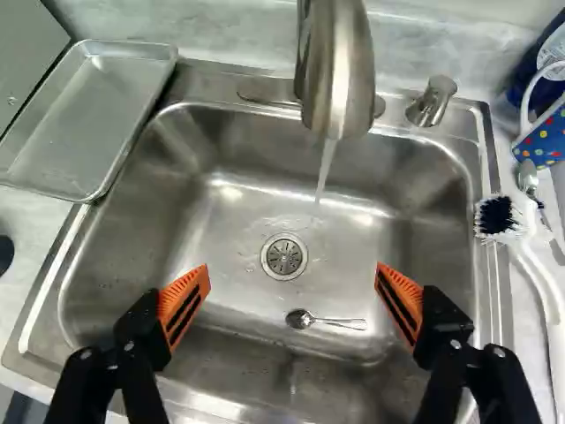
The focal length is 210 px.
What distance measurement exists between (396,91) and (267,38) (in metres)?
0.246

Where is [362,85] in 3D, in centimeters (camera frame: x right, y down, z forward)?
(4.6, -8.7, 13.4)

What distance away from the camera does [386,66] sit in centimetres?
36.7

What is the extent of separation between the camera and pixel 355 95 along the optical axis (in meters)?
0.135

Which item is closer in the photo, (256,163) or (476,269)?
(476,269)

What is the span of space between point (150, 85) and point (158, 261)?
0.344 m

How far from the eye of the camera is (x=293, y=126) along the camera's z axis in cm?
36.9

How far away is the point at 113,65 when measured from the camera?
1.324 feet

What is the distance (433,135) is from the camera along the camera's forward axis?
34.6cm

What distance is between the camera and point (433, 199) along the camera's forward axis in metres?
0.388

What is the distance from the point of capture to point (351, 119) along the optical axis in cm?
14.0

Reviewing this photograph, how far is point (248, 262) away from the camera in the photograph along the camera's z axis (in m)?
0.497

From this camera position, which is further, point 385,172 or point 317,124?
point 385,172

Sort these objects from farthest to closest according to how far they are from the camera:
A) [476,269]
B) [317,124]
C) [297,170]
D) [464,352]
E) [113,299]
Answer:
[297,170] → [113,299] → [476,269] → [317,124] → [464,352]

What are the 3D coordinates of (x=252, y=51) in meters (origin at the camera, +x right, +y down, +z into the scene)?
(-0.072, -0.315, 0.388)

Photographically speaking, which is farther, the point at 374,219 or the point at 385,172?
the point at 374,219

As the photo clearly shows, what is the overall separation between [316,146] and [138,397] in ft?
1.296

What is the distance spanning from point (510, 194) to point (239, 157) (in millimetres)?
489

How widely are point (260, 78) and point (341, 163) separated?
21.7 centimetres

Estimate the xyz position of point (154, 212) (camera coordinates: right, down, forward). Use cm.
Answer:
(-26.9, -1.7, 41.3)

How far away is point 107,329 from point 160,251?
16.3 cm

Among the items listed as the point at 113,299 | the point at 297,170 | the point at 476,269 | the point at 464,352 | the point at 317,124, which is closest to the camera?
the point at 464,352

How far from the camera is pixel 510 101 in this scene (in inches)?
12.93
